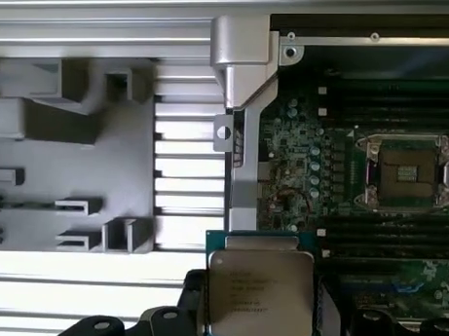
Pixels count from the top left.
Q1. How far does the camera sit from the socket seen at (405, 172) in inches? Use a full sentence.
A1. The photo places the socket seen at (405, 172) at a depth of 14.5 in.

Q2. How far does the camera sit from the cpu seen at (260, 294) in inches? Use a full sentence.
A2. The photo places the cpu seen at (260, 294) at a depth of 5.5 in.

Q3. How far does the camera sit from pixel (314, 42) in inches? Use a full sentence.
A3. The photo places pixel (314, 42) at a depth of 9.1 in.

